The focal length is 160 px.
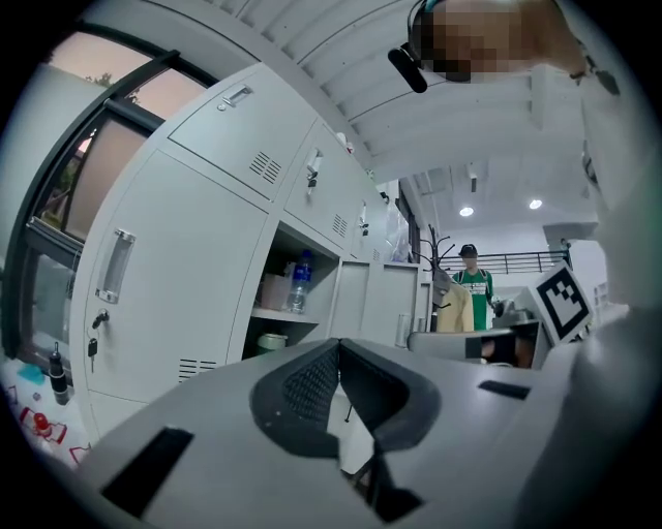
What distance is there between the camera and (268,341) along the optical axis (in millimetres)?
402

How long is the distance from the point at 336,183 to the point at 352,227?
0.171 metres

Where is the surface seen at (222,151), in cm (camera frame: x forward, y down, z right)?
(23.5, -22.8, -22.0)

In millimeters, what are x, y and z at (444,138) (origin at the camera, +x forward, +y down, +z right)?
(1058, -1201, 1071)

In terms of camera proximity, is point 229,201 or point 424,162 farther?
point 424,162

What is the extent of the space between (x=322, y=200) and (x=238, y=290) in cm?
34.2

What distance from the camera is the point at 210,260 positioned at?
23.2cm

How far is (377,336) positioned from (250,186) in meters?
0.495

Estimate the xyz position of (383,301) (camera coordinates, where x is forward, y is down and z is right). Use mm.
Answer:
(443, 111, 151)

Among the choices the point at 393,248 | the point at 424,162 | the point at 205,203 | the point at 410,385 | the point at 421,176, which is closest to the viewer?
the point at 410,385

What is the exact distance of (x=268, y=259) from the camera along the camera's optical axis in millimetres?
600

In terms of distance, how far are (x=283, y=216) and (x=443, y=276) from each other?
1190 mm

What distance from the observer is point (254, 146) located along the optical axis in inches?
11.30

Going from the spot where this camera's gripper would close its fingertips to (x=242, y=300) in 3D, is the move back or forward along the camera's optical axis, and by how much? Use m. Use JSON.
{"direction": "forward", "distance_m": 0.164}

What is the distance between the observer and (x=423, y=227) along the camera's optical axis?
216.43 inches

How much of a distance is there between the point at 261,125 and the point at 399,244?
99.1 cm

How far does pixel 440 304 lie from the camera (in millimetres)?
1015

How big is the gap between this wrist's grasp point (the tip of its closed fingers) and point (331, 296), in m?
0.417

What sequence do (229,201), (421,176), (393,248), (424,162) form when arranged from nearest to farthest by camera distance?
1. (229,201)
2. (393,248)
3. (424,162)
4. (421,176)

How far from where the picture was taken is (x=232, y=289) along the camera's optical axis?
10.22 inches

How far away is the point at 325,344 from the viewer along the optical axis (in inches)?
3.85

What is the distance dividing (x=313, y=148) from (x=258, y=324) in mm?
654

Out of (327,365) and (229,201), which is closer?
(327,365)

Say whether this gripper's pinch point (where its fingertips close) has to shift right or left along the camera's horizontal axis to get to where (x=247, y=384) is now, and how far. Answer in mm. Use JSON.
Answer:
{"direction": "left", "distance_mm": 44}

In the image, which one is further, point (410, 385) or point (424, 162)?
point (424, 162)

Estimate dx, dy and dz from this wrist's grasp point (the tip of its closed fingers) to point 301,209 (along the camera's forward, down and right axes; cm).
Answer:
(28.5, -19.8, -8.9)

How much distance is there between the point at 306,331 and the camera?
0.526 metres
